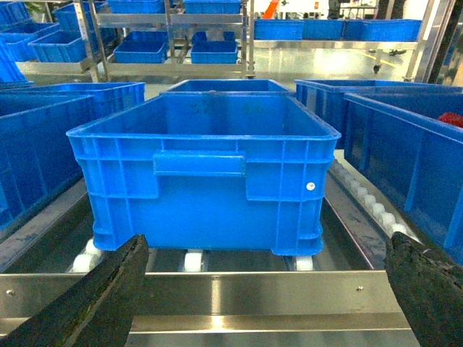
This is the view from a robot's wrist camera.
The crate located at (192, 170) is to the right of the end effector, true?
A) No
B) Yes
Answer: A
find the forward offset of the crate located at (192, 170) from the fingertips along the tool axis
A) 30.7 cm
B) 20.5 cm
Answer: B
